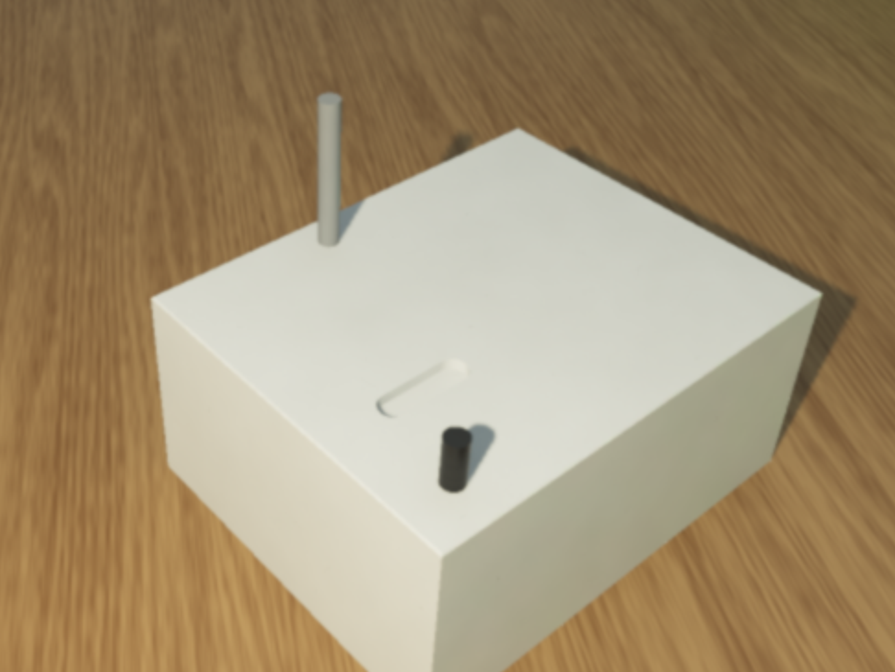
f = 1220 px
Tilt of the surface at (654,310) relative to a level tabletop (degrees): 0
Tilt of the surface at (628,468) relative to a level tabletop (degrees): 90
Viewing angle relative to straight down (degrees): 50
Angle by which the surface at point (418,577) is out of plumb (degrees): 0
